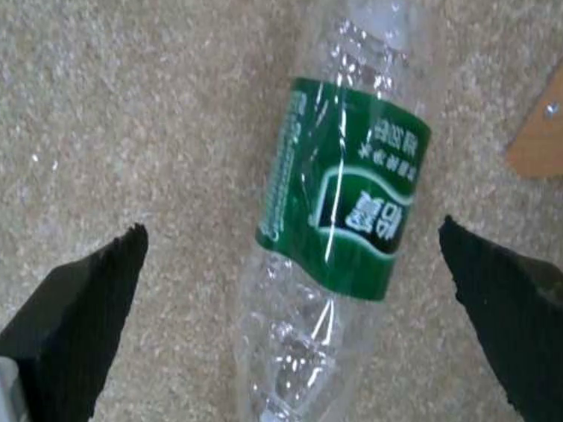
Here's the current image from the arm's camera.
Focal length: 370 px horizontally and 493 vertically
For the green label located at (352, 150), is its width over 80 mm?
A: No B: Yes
A: No
